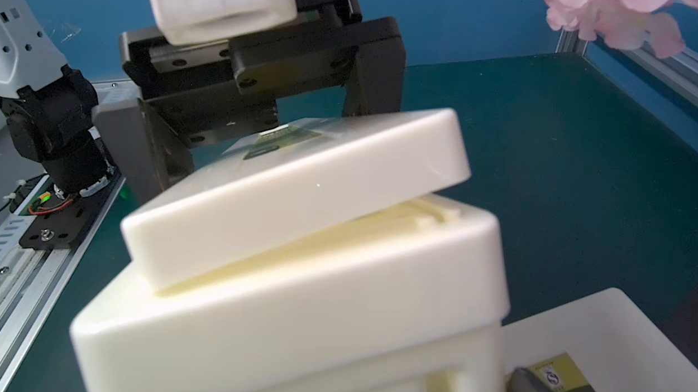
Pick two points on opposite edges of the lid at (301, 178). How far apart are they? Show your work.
Real size ≈ 6.3 cm
Endpoints: (126, 241), (458, 122)
Size in the image = √((458 − 126)² + (241 − 122)²) = 353 px
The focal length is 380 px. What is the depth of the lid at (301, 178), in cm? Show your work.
Depth = focal length × real size ÷ size in the image = 380 × 6.3 ÷ 353 = 6.8 cm
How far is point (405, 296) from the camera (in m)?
0.066
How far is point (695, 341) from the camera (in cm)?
29.8
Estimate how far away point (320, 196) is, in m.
0.067
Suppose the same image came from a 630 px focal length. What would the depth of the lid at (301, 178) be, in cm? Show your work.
Depth = focal length × real size ÷ size in the image = 630 × 6.3 ÷ 353 = 11.2 cm
